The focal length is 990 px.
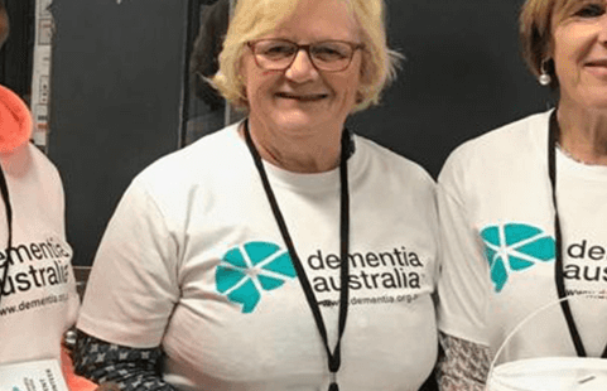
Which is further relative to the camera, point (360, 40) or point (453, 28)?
point (453, 28)

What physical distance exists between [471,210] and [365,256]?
0.63 ft

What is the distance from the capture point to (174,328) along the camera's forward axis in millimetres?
1507

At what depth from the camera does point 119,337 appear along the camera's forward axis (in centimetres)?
149

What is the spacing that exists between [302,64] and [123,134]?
88 cm

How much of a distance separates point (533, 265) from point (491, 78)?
62cm

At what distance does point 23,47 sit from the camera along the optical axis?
298 centimetres

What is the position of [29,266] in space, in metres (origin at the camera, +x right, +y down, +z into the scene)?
(-0.35, 0.09, 1.27)

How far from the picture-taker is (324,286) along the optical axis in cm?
149

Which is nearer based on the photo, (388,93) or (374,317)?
(374,317)

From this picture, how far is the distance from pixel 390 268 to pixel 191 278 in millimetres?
309

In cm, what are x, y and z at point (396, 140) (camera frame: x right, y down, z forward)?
(20, -11, 210)

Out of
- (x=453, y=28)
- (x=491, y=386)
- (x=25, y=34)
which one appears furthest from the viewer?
(x=25, y=34)

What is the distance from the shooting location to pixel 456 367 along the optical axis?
5.15 ft

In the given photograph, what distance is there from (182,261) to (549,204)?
0.57 meters

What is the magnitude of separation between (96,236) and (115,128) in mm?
267

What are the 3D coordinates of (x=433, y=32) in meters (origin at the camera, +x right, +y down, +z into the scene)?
(0.26, -0.33, 2.03)

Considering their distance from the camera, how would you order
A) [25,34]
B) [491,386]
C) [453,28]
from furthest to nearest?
[25,34] > [453,28] > [491,386]

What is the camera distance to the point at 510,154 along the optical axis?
1.61 m

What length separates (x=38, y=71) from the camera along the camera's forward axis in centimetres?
299

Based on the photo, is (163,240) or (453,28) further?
(453,28)

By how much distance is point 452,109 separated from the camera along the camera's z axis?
2047mm

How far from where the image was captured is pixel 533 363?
1400 millimetres
